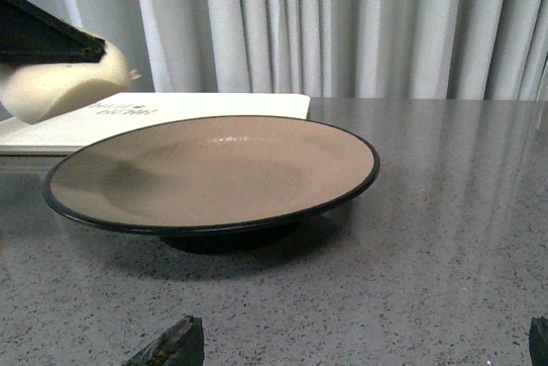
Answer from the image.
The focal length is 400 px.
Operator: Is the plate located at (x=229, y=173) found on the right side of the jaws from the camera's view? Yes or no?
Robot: No.
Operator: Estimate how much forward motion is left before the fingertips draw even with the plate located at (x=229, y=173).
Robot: ~9.6 inches.
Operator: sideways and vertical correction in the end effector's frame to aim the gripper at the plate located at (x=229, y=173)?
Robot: 3.5 inches to the left and 2.1 inches down.
